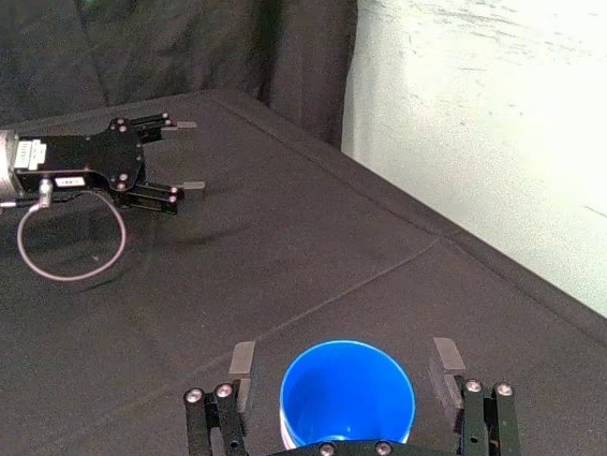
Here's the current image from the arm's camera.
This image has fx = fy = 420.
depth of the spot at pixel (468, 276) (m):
0.41
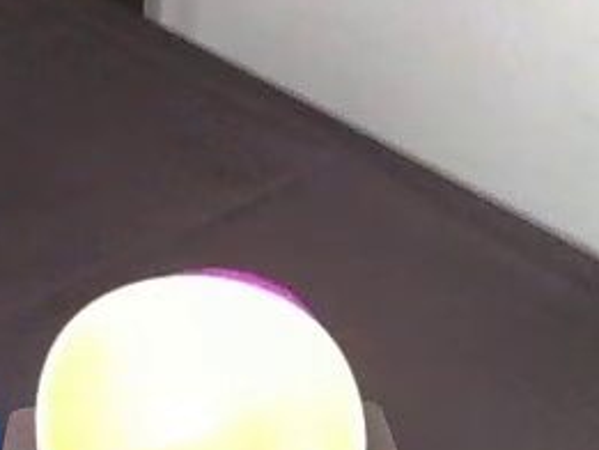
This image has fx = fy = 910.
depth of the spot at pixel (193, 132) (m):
0.58
